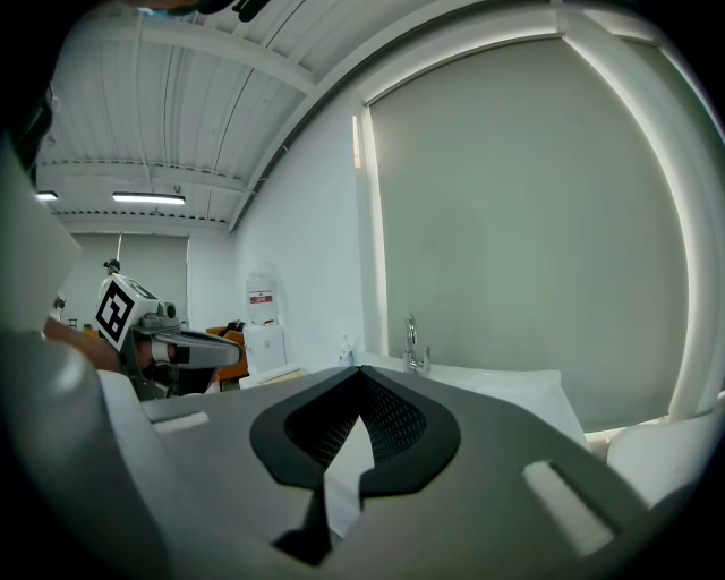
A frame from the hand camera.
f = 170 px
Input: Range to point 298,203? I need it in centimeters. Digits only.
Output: 121.5
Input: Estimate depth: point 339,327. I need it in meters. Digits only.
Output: 0.899
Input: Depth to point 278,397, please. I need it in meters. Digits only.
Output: 0.061
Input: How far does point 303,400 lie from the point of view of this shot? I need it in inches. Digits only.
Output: 2.4
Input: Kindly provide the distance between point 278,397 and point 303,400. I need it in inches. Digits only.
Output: 0.4
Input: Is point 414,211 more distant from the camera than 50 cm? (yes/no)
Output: Yes
